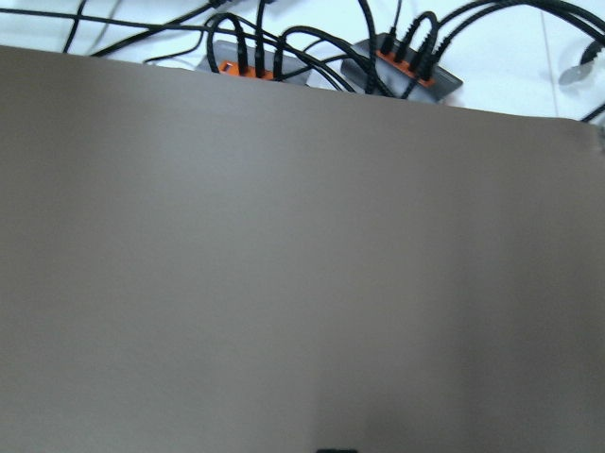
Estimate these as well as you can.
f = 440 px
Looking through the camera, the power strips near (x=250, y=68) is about 31.8 cm away.
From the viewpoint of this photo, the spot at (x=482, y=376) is 22.1 cm away.
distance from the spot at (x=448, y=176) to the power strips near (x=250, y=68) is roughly 16.0 cm
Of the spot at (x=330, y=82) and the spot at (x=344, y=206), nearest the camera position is the spot at (x=344, y=206).
